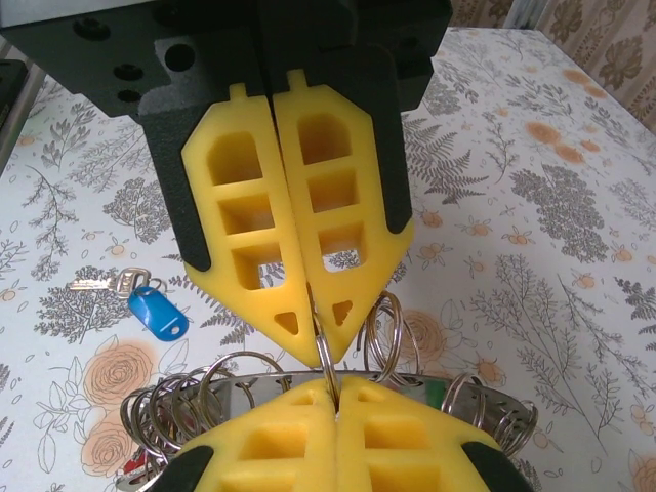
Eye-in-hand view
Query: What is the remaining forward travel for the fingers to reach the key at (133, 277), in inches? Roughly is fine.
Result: 7
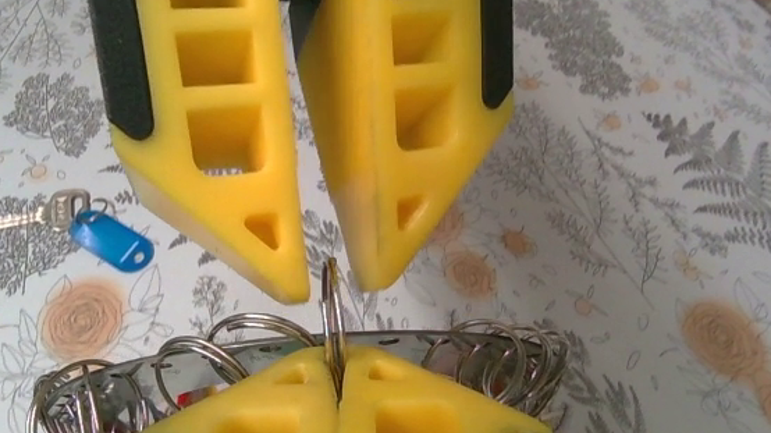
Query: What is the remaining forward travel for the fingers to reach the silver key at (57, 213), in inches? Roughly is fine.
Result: 8
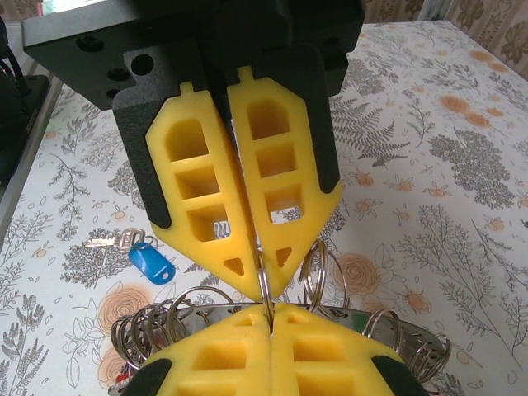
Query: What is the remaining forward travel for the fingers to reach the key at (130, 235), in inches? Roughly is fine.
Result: 7
